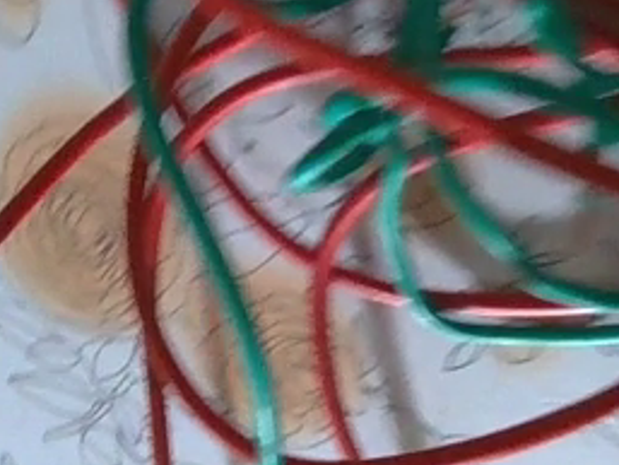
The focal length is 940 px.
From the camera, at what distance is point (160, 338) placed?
151 mm

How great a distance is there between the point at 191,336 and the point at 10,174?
43mm

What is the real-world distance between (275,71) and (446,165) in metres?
0.029

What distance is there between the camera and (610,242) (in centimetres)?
13.3

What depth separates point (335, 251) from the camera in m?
0.143

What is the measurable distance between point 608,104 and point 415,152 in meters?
0.028

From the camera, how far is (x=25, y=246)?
167mm

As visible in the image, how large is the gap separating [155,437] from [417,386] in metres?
0.046

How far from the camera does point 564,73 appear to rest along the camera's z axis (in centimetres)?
12.7

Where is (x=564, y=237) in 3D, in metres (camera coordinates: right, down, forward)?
(0.037, 0.001, 0.135)

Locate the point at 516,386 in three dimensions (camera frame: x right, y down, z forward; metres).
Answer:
(0.031, 0.023, 0.143)

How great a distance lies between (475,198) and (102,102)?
0.206 ft

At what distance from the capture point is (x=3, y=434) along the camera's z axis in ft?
0.588

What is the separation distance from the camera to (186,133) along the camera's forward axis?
0.145 metres

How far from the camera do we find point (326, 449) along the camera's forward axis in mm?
157

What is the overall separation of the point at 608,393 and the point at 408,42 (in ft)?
0.188

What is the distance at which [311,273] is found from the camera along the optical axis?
5.81 inches

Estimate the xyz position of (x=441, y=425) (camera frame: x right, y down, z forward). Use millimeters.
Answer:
(21, 30, 149)
